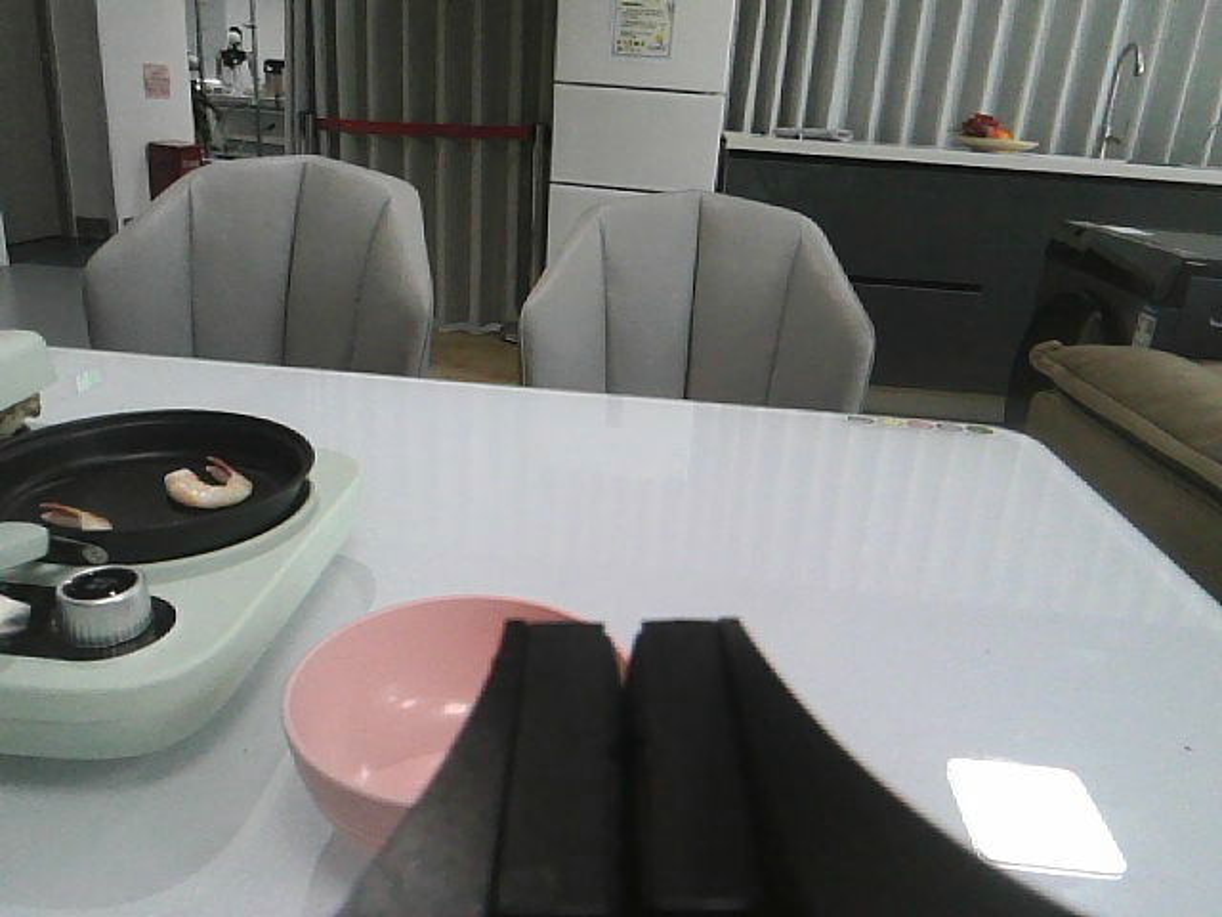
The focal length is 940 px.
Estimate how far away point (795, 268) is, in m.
1.316
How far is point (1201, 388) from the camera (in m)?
1.346
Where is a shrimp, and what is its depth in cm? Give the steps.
Location: (184, 486)
Edges: (174, 500), (239, 473)
Span in the image = √((239 − 174)² + (500 − 473)²) = 70 px
True span ≈ 3.8 cm
Distance = focal length × true span ÷ span in the image = 940 × 3.8 ÷ 70 = 51.0 cm
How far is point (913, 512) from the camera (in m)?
0.700
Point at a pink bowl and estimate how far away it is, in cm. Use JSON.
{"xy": [379, 698], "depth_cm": 41.0}
